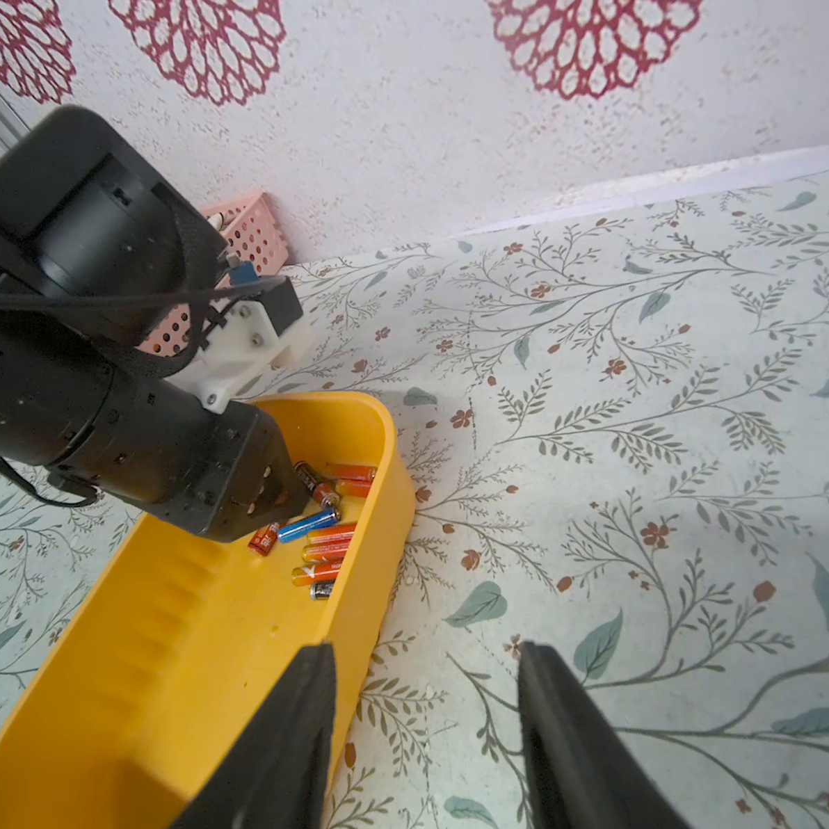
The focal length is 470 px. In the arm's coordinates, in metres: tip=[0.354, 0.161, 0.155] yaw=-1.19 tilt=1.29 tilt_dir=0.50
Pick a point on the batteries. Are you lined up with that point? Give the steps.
Batteries: pixel (327, 536)
Going straight down, the gripper lands at: (559, 801)
Error right in the image: about -0.120 m
Error up in the image: about 0.129 m
Image right, in the arm's axes = (cos(yaw), sin(yaw)) = (cos(-1.19), sin(-1.19)) = (0.372, -0.928)
Image up, in the arm's axes = (-sin(yaw), cos(yaw)) = (0.928, 0.372)
Move = error right * image right + error up * image up = -0.120 * (0.372, -0.928) + 0.129 * (0.928, 0.372) = (0.075, 0.159) m
Target = tip + move = (0.354, 0.161) + (0.075, 0.159) = (0.429, 0.320) m
Distance to move = sqrt(0.075^2 + 0.159^2) = 0.176 m
Lined up (within 0.02 m)? 0.176 >= 0.02, so no
